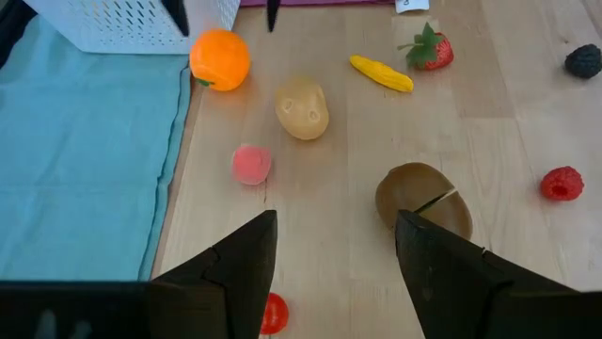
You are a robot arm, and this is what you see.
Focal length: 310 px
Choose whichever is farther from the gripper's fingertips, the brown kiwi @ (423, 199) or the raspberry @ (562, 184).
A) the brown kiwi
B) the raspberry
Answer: B) the raspberry
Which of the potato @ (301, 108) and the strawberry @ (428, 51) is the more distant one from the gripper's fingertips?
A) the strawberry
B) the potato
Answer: A) the strawberry
